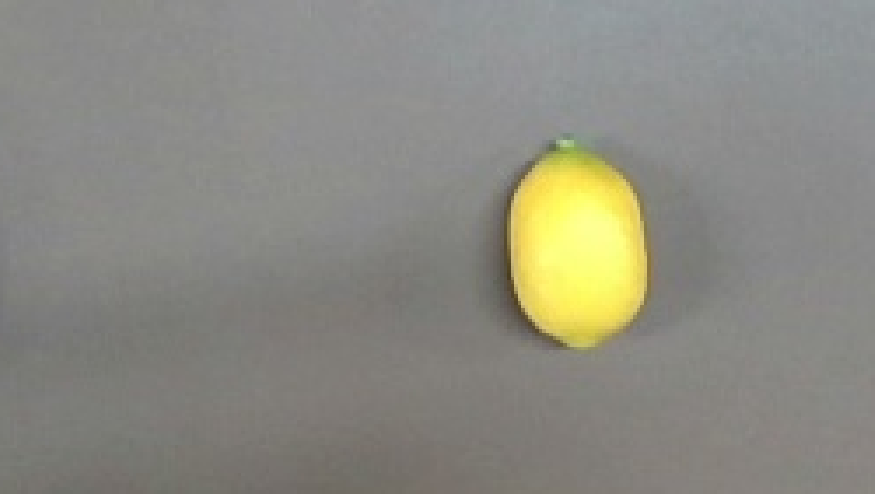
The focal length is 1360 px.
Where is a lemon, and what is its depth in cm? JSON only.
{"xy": [572, 222], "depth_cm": 56.5}
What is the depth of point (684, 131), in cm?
62.3
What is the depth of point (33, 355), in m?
0.639
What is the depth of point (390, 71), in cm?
61.9
